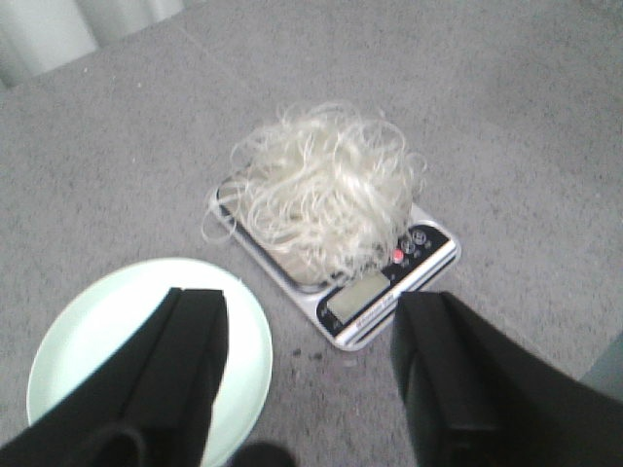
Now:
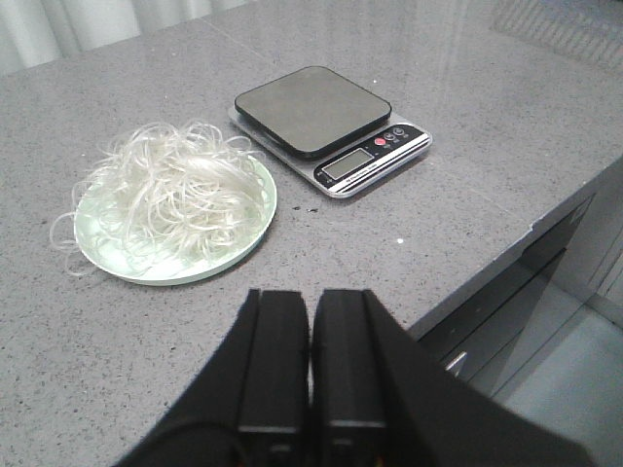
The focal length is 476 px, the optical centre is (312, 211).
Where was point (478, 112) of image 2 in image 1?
[511, 186]
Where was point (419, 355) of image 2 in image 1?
on the gripper
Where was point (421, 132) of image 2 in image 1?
[446, 239]
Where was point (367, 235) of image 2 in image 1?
[382, 400]
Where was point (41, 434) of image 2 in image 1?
out of view
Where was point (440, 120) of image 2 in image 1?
[466, 199]
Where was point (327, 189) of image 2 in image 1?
[333, 338]
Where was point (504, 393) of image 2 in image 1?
hidden
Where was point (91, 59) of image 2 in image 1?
[40, 94]
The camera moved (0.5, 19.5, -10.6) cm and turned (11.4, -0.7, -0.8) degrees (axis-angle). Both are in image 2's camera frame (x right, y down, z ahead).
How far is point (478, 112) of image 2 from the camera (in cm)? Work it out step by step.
In image 1: (511, 186)
Lens distortion: small
With the camera's turn undone = (511, 186) rotated by (-11.4, 0.7, 0.8) degrees = (520, 284)
Parallax in y = 284 − 112 = 172 px
Pixels from centre = 284 − 211 = 73 px
Depth = (focal length × move down − pixels from centre × move ahead) ÷ parallax = (476 × 19.5 − 73 × (-10.6)) ÷ 172 = (9282 − (-773.8)) ÷ 172 = 10055.8 ÷ 172 = 58.5 cm
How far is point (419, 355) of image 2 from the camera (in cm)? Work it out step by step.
In image 1: it moves with the camera, so can't triangulate
Depth by eye ≈ 8.6 cm
